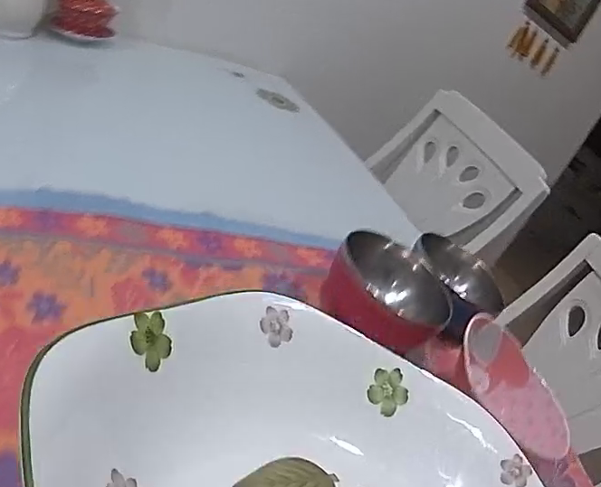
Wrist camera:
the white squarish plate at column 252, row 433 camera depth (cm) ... 16
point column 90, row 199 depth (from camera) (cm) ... 48
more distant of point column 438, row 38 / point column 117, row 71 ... point column 438, row 38
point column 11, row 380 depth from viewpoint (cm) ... 29
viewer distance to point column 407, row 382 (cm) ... 20
